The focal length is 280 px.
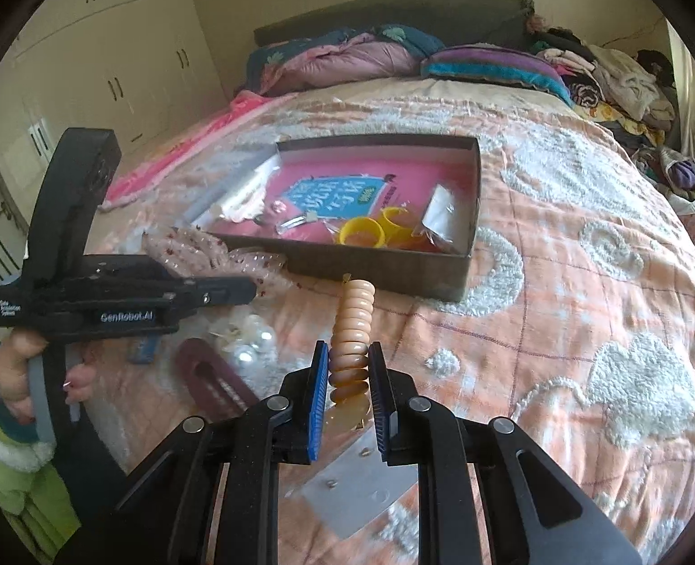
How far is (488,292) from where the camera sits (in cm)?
17.2

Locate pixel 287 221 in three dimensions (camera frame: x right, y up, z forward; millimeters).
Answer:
(-55, 56, 245)

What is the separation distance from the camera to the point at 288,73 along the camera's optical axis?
3.393 feet

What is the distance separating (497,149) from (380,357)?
37.4 cm

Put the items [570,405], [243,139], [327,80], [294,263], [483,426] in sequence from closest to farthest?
[483,426] → [570,405] → [294,263] → [243,139] → [327,80]

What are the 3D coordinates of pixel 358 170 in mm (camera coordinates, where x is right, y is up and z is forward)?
(14, 140, 327)

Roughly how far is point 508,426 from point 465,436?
0.50 inches

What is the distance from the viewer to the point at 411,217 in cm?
22.7

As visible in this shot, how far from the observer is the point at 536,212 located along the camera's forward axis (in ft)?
0.704

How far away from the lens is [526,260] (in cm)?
18.1

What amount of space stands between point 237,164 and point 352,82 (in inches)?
38.45

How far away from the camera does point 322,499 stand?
0.355 ft

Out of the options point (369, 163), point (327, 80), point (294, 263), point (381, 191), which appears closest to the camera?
point (294, 263)

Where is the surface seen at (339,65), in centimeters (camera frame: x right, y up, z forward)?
(-3.8, 100.4, 99.2)

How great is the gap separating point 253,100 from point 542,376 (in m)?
1.220

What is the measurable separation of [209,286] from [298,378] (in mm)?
89

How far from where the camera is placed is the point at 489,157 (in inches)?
12.22

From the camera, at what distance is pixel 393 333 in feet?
0.559

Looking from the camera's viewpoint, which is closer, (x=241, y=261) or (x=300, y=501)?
(x=300, y=501)

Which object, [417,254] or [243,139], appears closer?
[417,254]

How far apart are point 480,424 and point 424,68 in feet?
4.045

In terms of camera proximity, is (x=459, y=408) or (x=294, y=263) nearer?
(x=459, y=408)

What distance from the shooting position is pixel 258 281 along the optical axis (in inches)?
7.07
